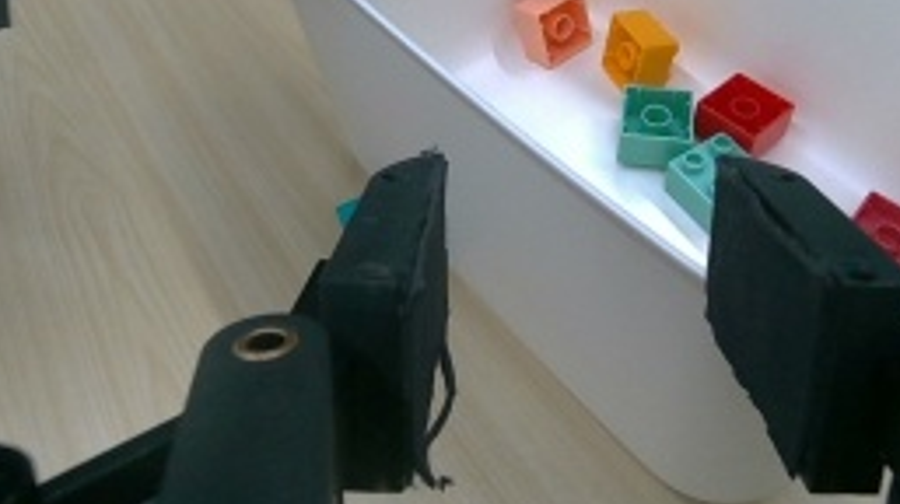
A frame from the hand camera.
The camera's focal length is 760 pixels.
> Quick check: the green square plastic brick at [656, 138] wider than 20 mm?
yes
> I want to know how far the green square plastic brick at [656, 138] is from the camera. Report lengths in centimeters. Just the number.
33.9
